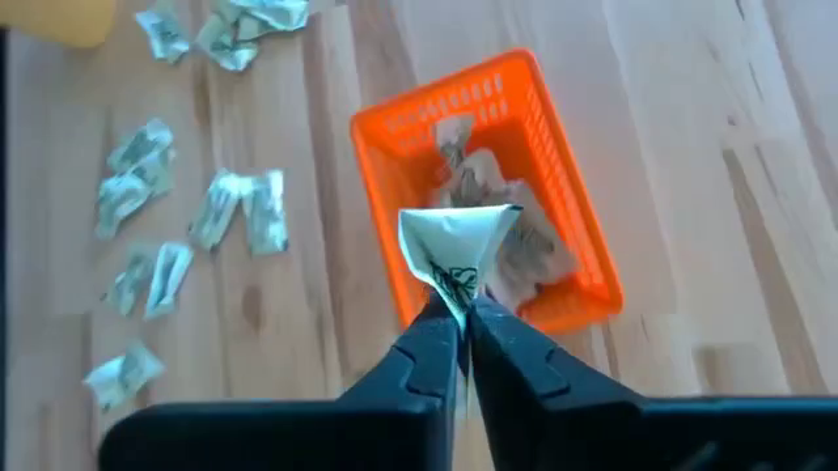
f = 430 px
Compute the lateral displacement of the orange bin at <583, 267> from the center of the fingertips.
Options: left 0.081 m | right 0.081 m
right 0.081 m
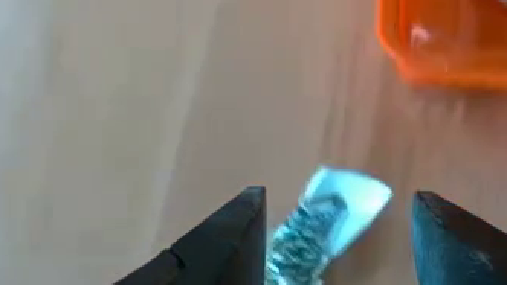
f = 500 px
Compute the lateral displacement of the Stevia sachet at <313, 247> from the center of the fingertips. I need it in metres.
Left 0.006 m.
